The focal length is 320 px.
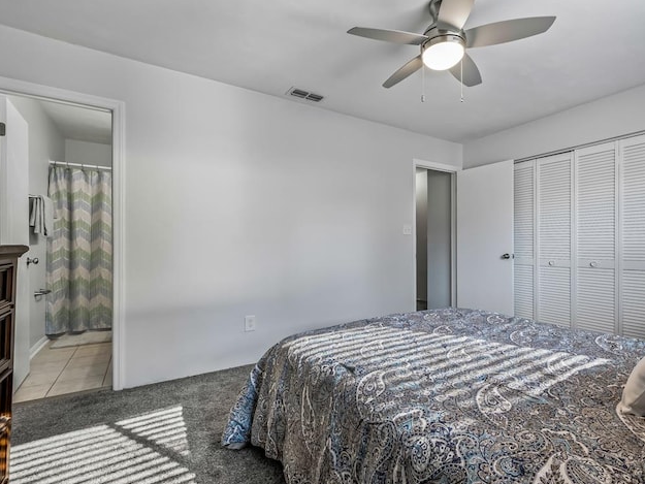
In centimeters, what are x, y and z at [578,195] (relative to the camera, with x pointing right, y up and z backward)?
(252, 46, -317)

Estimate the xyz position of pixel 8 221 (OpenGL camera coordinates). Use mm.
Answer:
(-2139, 140, -2180)

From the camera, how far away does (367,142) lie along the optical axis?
11.4ft

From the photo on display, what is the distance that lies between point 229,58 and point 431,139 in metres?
2.63

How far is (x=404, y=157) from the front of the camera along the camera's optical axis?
3.76 metres

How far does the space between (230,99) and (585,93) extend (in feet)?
10.2

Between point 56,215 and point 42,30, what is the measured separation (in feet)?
8.22

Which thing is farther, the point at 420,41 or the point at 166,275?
the point at 166,275

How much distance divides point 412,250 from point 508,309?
1225 millimetres

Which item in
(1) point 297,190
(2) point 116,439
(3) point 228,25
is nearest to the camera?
(2) point 116,439

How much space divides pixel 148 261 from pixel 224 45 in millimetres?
1626

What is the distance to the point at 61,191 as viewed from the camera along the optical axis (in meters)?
3.87

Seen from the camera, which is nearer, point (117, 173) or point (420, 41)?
point (420, 41)

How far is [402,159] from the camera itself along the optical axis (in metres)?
3.74

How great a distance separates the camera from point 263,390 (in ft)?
4.97

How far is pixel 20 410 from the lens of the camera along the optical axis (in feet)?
6.50

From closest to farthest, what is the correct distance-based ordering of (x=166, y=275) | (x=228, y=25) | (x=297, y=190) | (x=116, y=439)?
(x=116, y=439) → (x=228, y=25) → (x=166, y=275) → (x=297, y=190)

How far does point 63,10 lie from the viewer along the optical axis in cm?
185

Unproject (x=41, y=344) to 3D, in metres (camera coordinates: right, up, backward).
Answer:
(-2.93, -1.07, -3.34)

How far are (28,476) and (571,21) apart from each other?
12.0 feet

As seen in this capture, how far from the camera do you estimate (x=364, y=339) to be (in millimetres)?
1491

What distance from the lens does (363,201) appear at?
3448 mm
